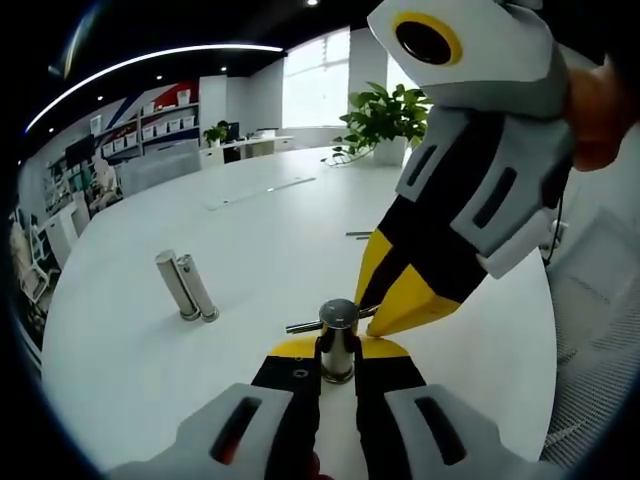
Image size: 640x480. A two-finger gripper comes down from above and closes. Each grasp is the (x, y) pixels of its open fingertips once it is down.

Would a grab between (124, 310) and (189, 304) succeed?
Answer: No

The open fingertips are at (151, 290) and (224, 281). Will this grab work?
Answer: Yes

